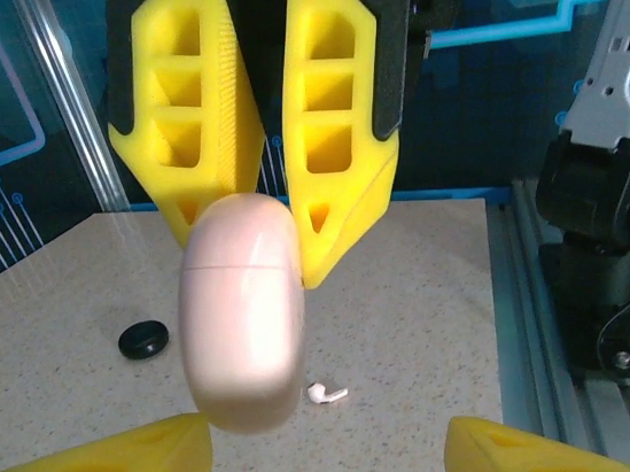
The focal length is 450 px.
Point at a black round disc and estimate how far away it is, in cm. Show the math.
Position in the image: (144, 339)
Opposite edges: (119, 348), (168, 332)
Size in pixels = √((168 - 119)² + (348 - 332)²) = 52 px
Real size ≈ 4.8 cm
Depth = focal length · real size / size in pixels = 450 · 4.8 / 52 = 41.5 cm
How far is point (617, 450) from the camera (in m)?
0.280
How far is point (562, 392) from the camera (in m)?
0.330
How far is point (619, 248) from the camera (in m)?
0.341
